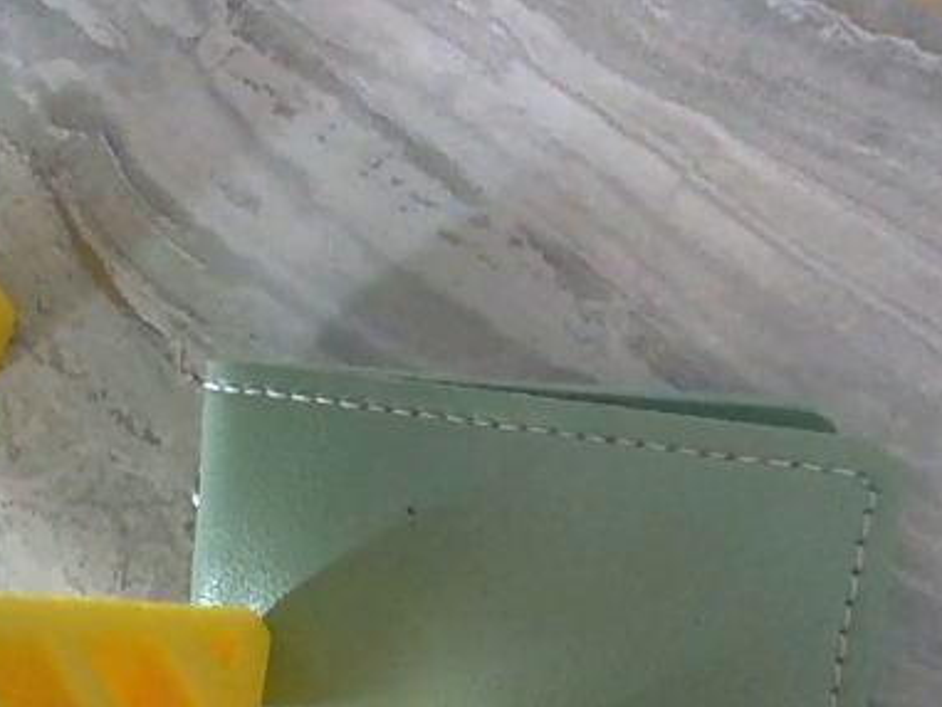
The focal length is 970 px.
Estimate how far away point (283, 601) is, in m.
0.109
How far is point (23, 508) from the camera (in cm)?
13.9
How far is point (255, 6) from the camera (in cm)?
12.2
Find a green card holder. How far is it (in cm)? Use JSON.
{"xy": [604, 594], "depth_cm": 9.8}
